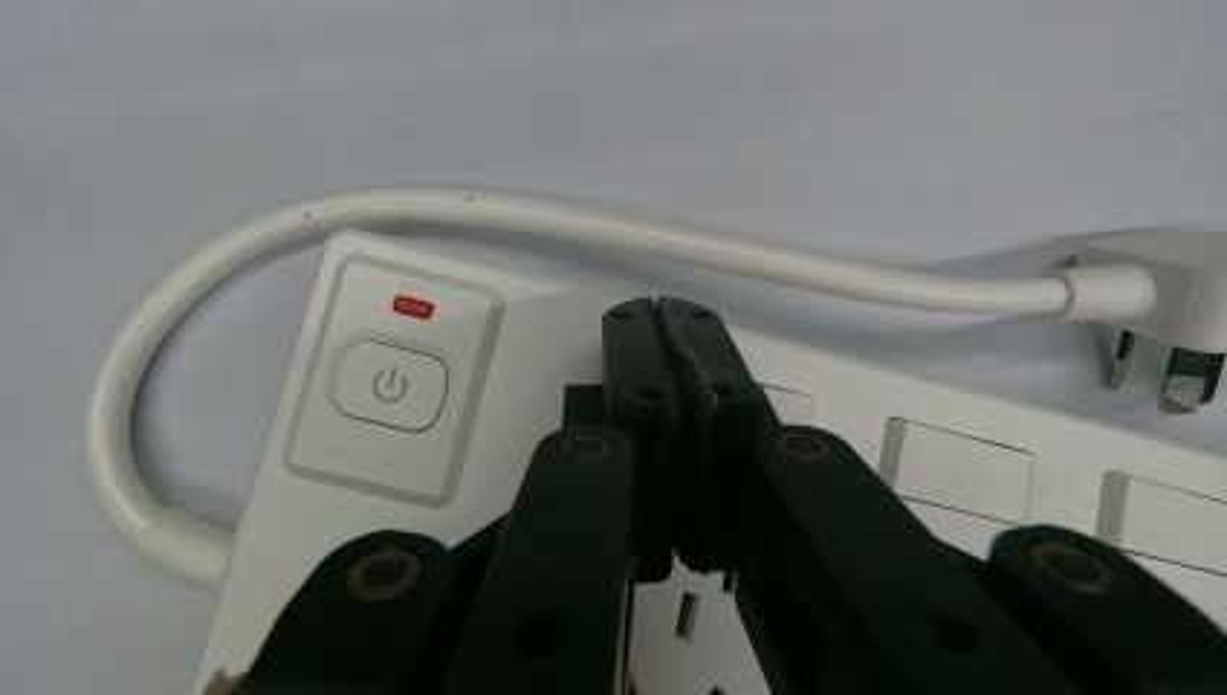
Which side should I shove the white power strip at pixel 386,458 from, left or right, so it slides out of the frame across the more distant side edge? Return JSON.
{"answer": "left"}
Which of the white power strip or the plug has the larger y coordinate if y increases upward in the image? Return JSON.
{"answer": "the plug"}
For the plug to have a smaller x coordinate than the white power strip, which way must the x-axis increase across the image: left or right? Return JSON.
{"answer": "left"}
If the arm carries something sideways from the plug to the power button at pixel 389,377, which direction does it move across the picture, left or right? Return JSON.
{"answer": "left"}
